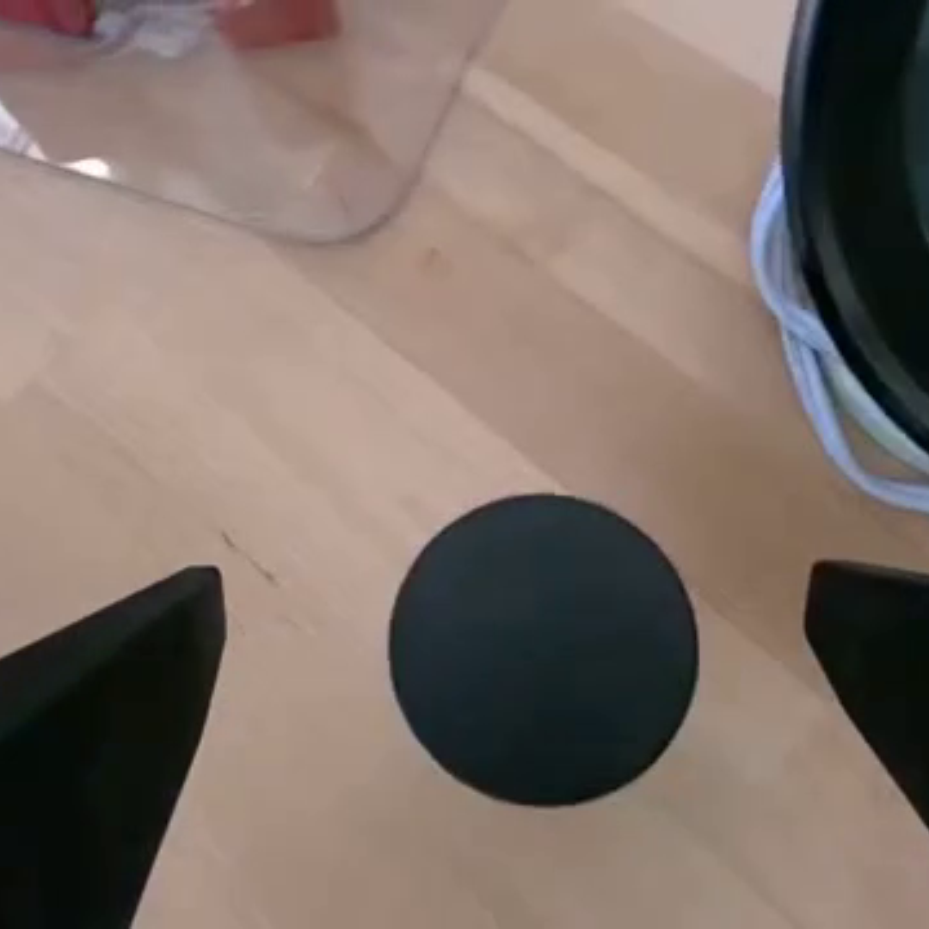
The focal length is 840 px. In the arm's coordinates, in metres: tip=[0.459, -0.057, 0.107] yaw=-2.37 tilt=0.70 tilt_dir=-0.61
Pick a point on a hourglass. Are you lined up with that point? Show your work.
Hourglass: pixel (543, 649)
Spot straight below the gripper: (539, 625)
Gap right in the picture ≈ 0.001 m
Gap up in the picture ≈ -0.004 m
Picture right, in the arm's axes = (cos(yaw), sin(yaw)) = (cos(-2.37), sin(-2.37)) = (-0.717, -0.697)
Picture up, in the arm's axes = (-sin(yaw), cos(yaw)) = (0.697, -0.717)
Move = gap right × picture right + gap up × picture up = 0.001 × (-0.717, -0.697) + (-0.004) × (0.697, -0.717) = (-0.004, 0.002) m
Target = tip + move = (0.459, -0.057) + (-0.004, 0.002) = (0.455, -0.055) m
Length of the move = √((-0.004)² + 0.002²) = 0.004 m
Lined up (within 0.02 m)? 0.004 < 0.02, so yes
